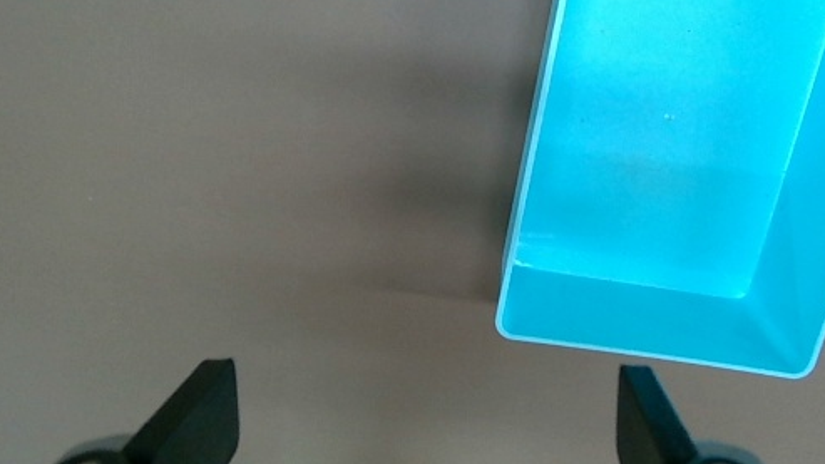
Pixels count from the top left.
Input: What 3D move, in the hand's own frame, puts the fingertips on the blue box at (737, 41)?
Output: 8.6 in to the right, 4.0 in up, 13.9 in forward
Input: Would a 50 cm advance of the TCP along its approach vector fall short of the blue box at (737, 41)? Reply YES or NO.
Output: NO
